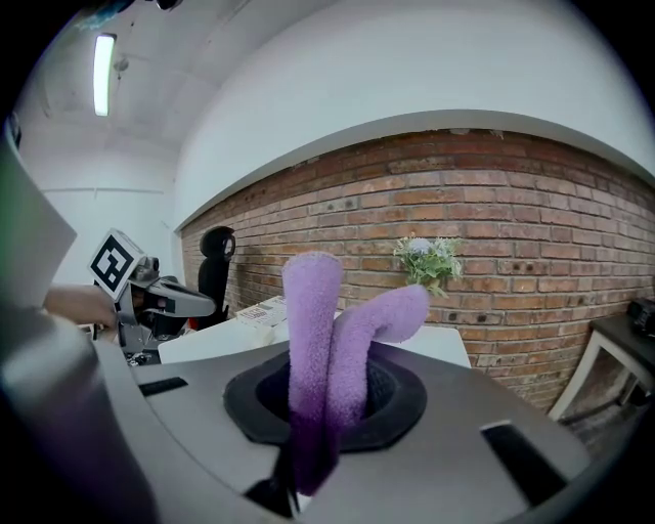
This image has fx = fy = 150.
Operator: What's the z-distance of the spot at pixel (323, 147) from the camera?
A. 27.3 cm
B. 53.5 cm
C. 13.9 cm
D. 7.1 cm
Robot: B
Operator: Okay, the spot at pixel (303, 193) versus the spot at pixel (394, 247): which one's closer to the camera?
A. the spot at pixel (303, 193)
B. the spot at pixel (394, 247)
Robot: B
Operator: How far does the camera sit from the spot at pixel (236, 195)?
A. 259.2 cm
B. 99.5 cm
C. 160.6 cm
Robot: B
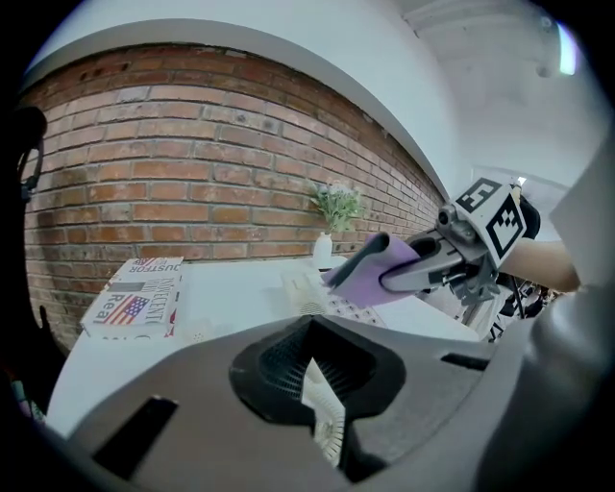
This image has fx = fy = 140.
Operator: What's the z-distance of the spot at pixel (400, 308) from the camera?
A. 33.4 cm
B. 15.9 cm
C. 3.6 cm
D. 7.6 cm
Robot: A
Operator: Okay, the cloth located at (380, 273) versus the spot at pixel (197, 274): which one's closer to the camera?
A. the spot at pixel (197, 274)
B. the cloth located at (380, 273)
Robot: B
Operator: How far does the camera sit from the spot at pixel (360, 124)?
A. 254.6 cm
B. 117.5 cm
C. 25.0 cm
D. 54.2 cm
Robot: D
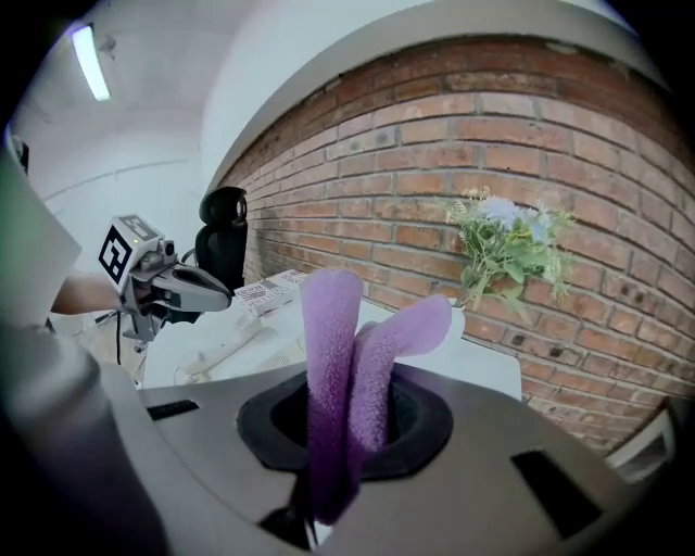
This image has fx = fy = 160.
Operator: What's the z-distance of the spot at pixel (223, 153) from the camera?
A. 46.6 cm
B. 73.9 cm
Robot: B
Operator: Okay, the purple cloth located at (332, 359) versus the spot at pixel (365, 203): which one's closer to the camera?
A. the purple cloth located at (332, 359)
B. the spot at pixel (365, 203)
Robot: A
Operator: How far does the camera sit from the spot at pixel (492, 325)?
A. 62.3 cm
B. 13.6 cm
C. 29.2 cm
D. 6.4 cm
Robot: C
